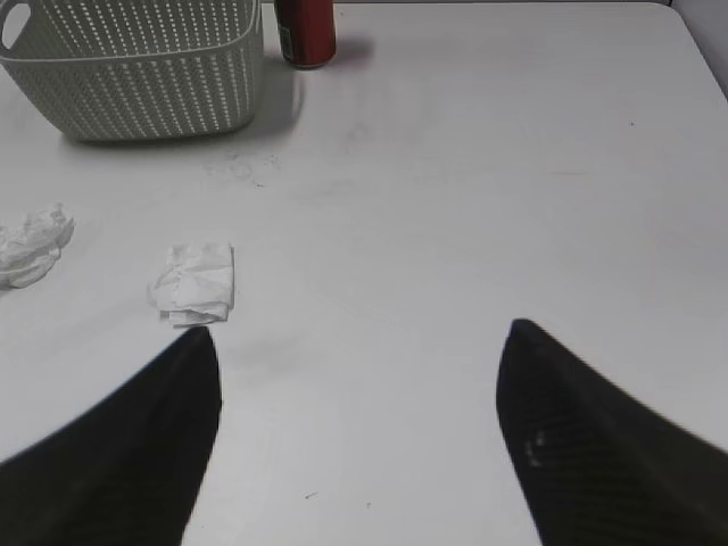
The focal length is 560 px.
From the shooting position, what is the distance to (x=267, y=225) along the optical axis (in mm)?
426

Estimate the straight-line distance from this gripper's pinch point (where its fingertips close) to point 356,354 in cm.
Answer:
23.3

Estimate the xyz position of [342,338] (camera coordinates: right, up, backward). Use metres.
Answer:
(-0.015, -0.055, -0.359)

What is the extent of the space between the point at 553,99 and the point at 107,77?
0.374 m

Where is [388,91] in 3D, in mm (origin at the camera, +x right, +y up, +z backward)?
(21, 152, -529)

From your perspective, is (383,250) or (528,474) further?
(383,250)

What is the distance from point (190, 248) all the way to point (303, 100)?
7.65 inches

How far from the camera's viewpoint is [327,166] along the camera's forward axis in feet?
1.531

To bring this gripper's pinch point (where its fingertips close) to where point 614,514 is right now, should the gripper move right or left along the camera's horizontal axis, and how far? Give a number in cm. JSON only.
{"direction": "right", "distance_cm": 3.4}

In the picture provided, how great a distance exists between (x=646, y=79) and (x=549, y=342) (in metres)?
0.503

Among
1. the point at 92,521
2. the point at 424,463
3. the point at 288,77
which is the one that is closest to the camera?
the point at 92,521

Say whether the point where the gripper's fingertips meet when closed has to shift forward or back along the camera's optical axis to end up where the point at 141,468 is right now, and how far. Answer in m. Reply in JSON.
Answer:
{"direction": "back", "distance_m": 0.041}

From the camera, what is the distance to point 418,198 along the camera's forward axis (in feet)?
1.435

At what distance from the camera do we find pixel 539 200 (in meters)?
0.429

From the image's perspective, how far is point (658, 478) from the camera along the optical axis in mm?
67

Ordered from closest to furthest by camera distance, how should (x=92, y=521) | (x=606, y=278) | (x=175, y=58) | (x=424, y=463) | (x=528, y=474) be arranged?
(x=92, y=521) → (x=528, y=474) → (x=424, y=463) → (x=606, y=278) → (x=175, y=58)

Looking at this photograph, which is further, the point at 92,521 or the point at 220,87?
the point at 220,87

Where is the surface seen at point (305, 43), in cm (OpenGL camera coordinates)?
(-5.8, 19.8, -53.3)

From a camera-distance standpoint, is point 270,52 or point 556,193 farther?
point 270,52

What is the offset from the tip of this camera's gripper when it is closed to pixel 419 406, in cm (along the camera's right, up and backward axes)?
(3.2, -6.5, -20.5)

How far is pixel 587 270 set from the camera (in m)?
0.385

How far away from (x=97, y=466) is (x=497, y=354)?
301 millimetres

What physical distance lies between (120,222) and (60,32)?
8.45 inches

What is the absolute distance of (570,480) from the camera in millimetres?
88

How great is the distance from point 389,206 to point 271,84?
0.202 m

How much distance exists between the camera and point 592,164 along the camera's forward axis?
452 mm

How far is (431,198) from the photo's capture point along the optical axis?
17.19 inches
